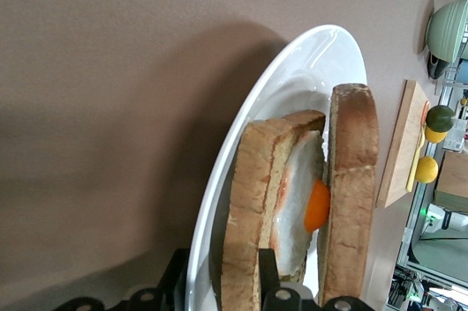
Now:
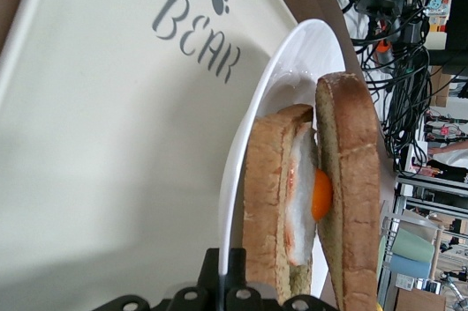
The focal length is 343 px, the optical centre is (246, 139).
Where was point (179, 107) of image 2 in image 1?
out of view
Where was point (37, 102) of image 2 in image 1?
out of view
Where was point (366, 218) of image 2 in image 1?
moved
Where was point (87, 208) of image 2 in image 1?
out of view
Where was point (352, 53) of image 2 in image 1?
out of view
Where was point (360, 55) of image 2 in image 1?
out of view
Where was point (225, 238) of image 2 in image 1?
moved
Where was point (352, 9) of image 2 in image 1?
out of view
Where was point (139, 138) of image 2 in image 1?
out of view
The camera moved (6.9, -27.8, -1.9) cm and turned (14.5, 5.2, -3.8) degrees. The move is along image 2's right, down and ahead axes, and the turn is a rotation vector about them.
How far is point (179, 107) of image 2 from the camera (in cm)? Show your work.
Match in image 1: out of view, so can't triangulate
Depth by eye ≈ 19.5 cm
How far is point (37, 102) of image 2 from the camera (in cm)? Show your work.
Match in image 1: out of view, so can't triangulate
Depth by eye ≈ 12.8 cm
